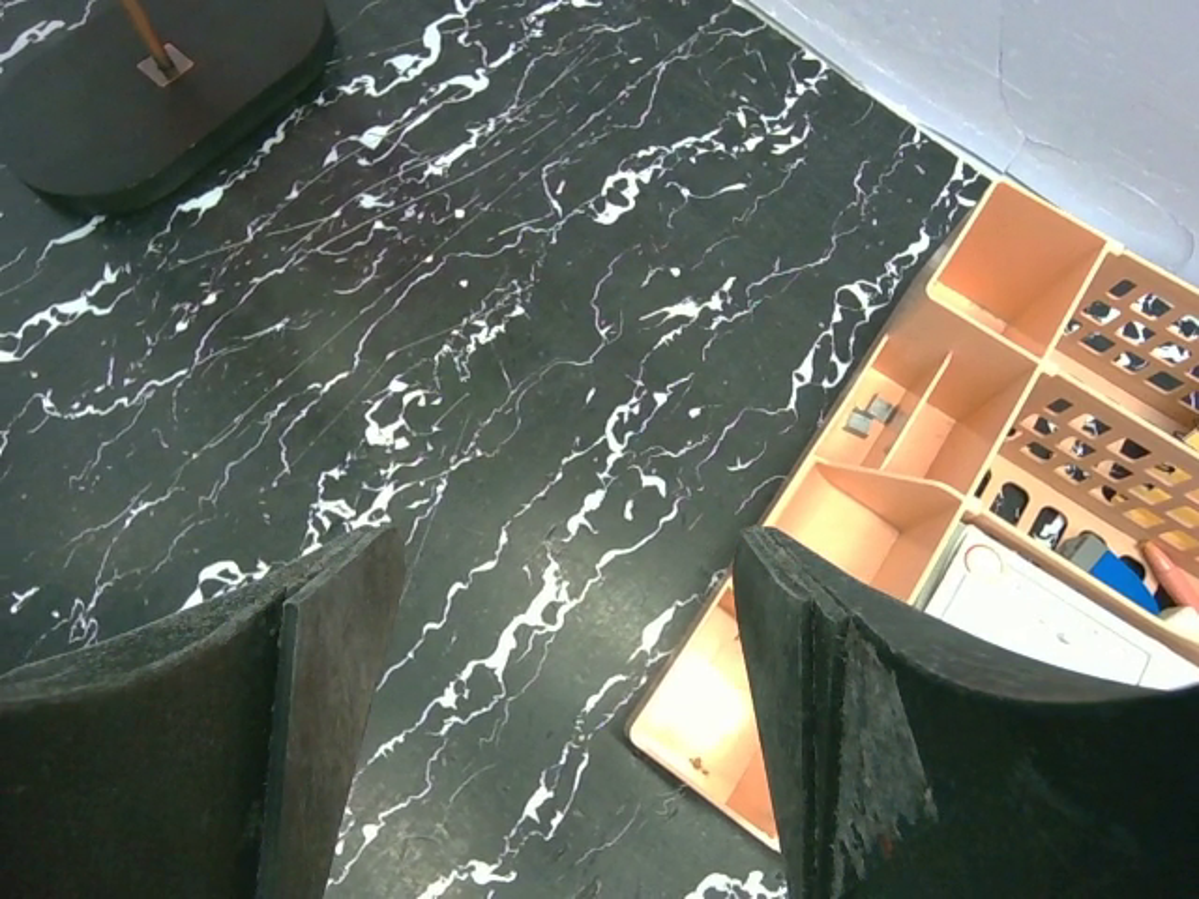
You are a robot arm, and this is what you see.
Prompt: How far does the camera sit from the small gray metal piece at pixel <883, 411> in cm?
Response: 40.6 centimeters

